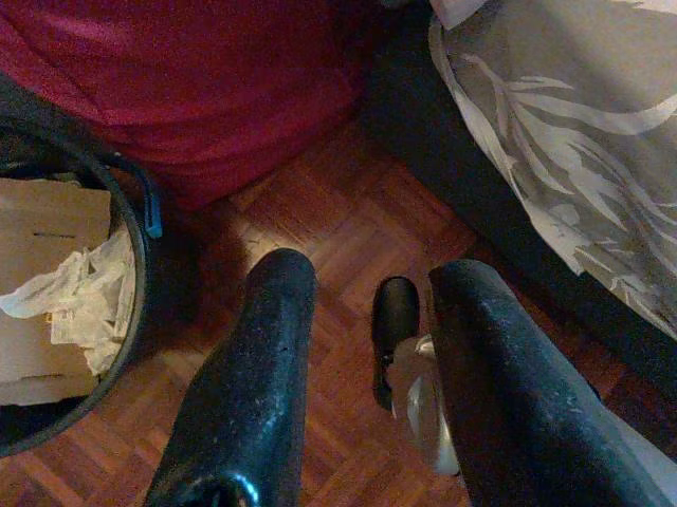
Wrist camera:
Which has the larger depth value, the reddish parquet floor seen at [316, 222] or the round black bin seen at [73, 307]?
That would be the reddish parquet floor.

For this image, determine the depth of the point at [47, 89]. (Unit: centimeters) No need to be exact.
Around 34 cm.

Which is closer to where the photo was taken from, the point at [372, 292] or the point at [51, 67]?
Closer: the point at [51, 67]

How far into the scene is the point at [586, 99], counting from the camera (centimeters)? No need to be exact.
31 cm.

Tell me the distance between the camera and the point at [291, 19]. (Unit: centimeters) No need to be exact.
Estimated at 40 cm.

What depth would a depth sensor at the camera report for the point at [85, 306] (centimeters)? No need to be exact.
Close to 54 cm.

Please report the distance between the lens and the point at [377, 452]. (Unit: centimeters) No need to be exact.
Maybe 66 cm.

Based on this photo, what's the distance between the round black bin seen at [73, 307] and the reddish parquet floor seen at [316, 222] (centimeters)? No need to be exact.
Close to 35 cm.

